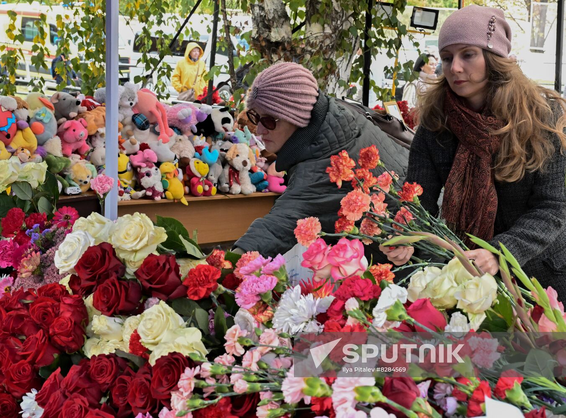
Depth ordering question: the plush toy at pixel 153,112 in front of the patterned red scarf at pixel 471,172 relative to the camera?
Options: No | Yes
No
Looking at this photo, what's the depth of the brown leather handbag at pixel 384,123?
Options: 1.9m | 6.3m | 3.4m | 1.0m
3.4m
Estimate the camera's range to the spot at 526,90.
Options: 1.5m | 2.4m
2.4m
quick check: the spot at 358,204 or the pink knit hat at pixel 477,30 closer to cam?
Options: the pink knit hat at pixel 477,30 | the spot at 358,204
the spot at 358,204
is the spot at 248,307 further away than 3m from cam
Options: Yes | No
No
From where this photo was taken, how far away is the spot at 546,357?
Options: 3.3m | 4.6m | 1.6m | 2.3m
1.6m
